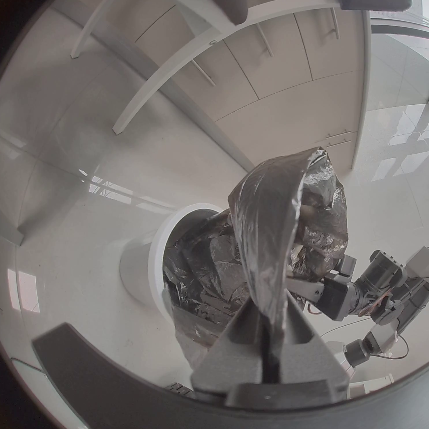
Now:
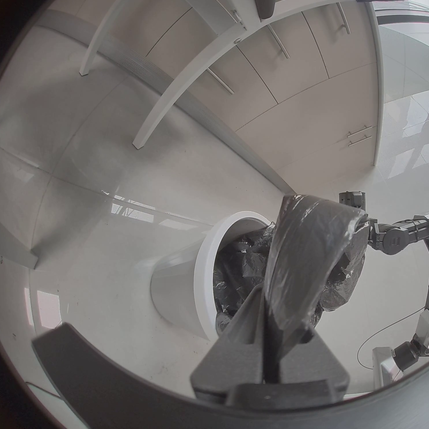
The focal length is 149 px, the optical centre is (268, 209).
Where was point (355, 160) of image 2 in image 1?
[332, 161]
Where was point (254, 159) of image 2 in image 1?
[233, 150]
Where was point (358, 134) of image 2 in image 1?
[337, 137]
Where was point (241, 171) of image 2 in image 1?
[218, 160]
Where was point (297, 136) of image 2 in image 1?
[276, 132]
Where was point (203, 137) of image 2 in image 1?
[183, 125]
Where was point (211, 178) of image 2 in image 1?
[186, 166]
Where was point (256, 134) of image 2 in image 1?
[236, 126]
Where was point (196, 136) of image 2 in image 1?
[176, 123]
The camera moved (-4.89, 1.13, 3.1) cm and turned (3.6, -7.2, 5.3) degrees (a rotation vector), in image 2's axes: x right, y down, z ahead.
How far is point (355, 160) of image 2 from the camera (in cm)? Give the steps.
Match in image 1: (332, 161)
Lens distortion: too large to triangulate
Estimated depth ≈ 91.3 cm
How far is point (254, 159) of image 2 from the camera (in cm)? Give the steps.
Match in image 1: (233, 150)
Lens distortion: small
Corrected for the turn = (233, 150) rotated by (-3.6, 7.2, -5.3) degrees = (248, 164)
Shift in x = 248 − 254 = -6 px, too small to triangulate
Estimated depth ≈ 86.4 cm
